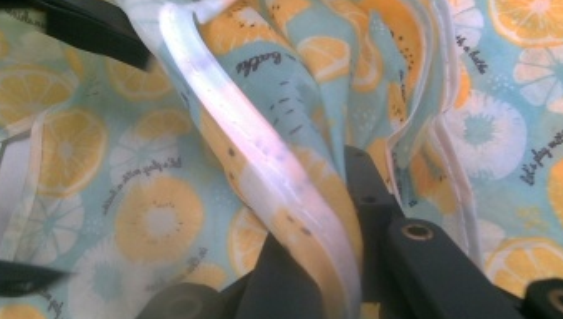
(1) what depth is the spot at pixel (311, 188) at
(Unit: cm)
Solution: 7.2
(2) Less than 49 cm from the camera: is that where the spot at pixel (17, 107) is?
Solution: Yes
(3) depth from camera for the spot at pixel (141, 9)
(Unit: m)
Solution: 0.095
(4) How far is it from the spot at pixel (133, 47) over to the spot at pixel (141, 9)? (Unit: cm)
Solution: 4.0
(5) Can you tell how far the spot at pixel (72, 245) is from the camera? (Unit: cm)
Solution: 19.4
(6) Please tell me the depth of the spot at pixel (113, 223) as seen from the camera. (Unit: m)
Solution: 0.192
